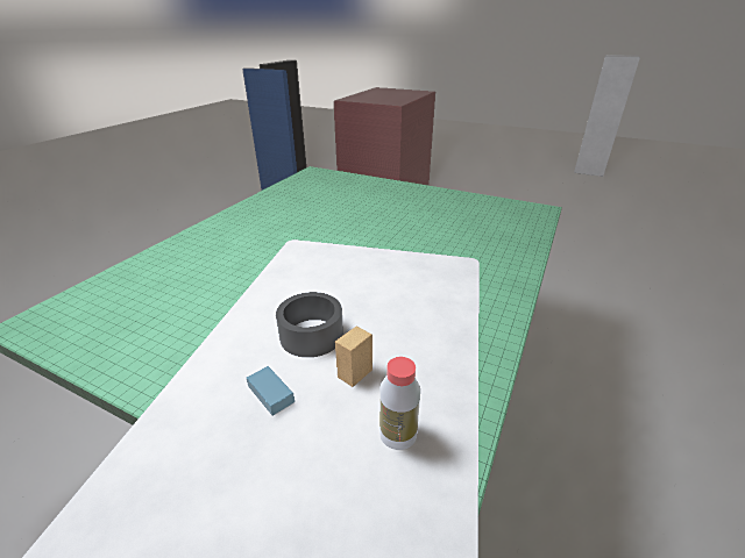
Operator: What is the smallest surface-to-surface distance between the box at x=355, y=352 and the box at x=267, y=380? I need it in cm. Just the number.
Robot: 7
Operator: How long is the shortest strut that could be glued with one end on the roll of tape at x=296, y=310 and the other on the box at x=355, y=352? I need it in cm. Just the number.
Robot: 4
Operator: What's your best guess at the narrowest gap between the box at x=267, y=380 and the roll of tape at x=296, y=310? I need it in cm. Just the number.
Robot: 5
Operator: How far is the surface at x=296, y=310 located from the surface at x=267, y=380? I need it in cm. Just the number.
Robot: 14
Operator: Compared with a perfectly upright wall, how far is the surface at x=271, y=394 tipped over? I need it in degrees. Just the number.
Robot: 89
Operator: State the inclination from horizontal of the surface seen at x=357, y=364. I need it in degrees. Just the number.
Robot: 90
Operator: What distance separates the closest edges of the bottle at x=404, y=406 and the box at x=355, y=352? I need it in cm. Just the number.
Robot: 7
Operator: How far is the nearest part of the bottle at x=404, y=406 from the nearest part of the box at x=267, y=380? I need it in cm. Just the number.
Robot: 12
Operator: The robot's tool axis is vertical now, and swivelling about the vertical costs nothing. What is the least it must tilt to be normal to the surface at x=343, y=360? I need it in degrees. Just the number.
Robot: 90
